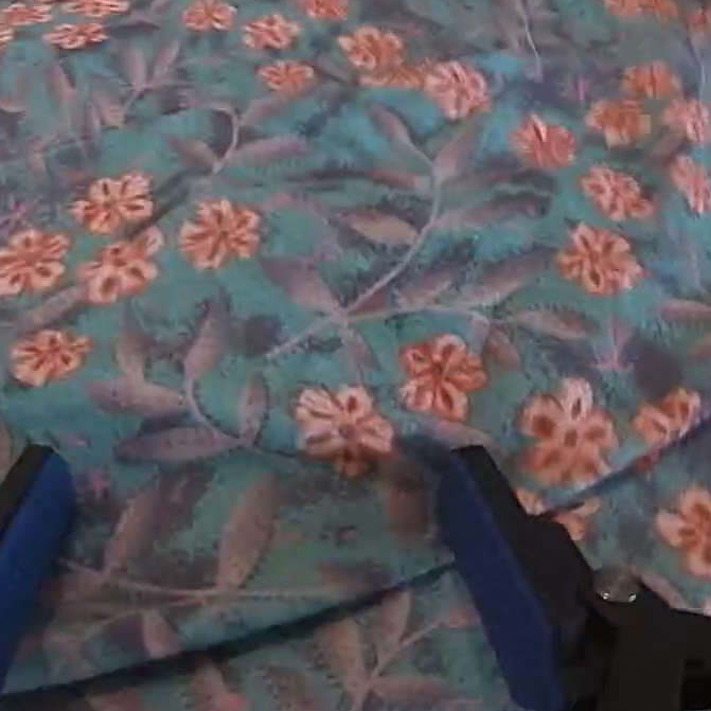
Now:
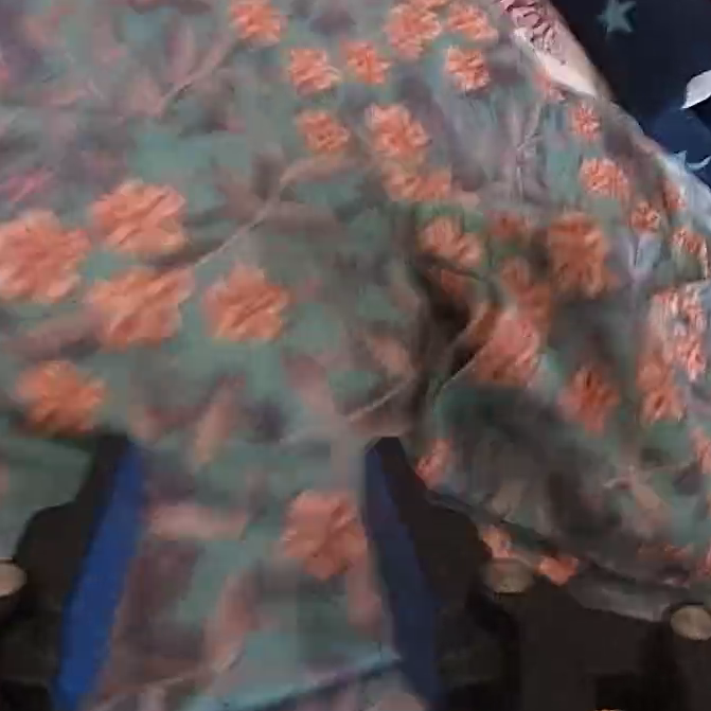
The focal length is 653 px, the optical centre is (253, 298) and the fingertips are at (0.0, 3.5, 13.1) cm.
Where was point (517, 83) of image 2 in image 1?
out of view
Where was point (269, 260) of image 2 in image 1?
[235, 190]
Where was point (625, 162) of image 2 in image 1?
out of view
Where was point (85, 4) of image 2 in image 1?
[41, 70]
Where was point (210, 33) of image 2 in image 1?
[159, 44]
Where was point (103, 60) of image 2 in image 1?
[65, 103]
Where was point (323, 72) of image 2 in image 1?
[281, 31]
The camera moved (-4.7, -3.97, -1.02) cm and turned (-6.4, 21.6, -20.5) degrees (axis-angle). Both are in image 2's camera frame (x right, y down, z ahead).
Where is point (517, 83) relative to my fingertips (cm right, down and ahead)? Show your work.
Same point in image 1: out of view, so can't triangulate
Depth ≈ 23.0 cm
Right of the camera ≈ 10.3 cm
Down from the camera ≈ -8.4 cm
From the fingertips = (right, down, depth) - fingertips = (10.3, -8.4, 23.0) - (0.0, 3.5, 13.1) = (10.3, -11.9, 9.9) cm
Would the fingertips close on that exact spot? no
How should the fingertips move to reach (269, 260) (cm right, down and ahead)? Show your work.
Same point in image 1: (235, 190)
Lens distortion: small
With the camera's turn undone = (235, 190) rotated by (6.4, -21.6, 20.5) degrees = (34, 57)
Parallax in x = 34 - 269 = -235 px
Pixels from centre = 34 - 253 = -219 px
Depth = (focal length · move right - pixels from centre · move ahead) / parallax = (653 · (-4.7) - (-219) · (-1.02)) / (-235) = (-3069.1 - 223.38) / (-235) = -3292.48 / (-235) = 14.0 cm
Right of the camera = (x - centre x) · depth / focal length = (269 - 253) · 14.0 / 653 = 0.3 cm
Down from the camera = (y - centre y) · depth / focal length = (260 - 298) · 14.0 / 653 = -0.8 cm
From the fingertips = (right, down, depth) - fingertips = (0.3, -0.8, 14.0) - (0.0, 3.5, 13.1) = (0.3, -4.3, 0.9) cm
Would the fingertips close on that exact spot? no
